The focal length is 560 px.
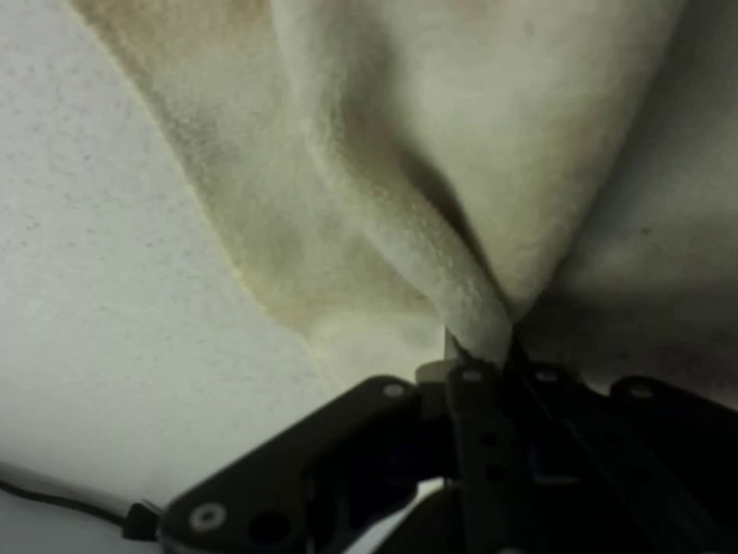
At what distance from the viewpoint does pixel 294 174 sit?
151mm

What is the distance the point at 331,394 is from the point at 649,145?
0.558ft

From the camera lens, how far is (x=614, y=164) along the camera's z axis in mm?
121

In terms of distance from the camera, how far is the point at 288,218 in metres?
0.162

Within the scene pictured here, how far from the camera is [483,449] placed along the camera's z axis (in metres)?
0.095

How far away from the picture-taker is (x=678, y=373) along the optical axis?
164 millimetres

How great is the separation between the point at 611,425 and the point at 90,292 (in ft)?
0.737

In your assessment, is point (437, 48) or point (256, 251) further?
point (256, 251)

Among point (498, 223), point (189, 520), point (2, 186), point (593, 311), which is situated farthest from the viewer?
point (2, 186)

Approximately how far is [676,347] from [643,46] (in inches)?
3.64

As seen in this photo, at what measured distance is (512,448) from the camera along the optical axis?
0.095 meters

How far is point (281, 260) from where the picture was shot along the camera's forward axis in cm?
17.2

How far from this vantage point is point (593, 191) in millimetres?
123

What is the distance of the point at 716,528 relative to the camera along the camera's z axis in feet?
0.244

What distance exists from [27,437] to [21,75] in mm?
473

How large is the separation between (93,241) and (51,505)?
0.606 m

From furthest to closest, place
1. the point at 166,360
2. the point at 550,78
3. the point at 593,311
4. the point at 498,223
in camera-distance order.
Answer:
the point at 166,360 → the point at 593,311 → the point at 498,223 → the point at 550,78

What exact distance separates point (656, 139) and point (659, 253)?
1.27 inches

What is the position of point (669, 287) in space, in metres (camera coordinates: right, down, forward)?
(0.075, 0.003, 0.141)

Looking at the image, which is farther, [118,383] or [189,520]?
[118,383]

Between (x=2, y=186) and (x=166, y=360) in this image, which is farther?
(x=166, y=360)

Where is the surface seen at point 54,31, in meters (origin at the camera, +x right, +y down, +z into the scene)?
(-0.079, -0.062, 0.141)

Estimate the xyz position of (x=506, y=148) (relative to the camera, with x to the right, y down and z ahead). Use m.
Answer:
(0.029, -0.027, 0.120)
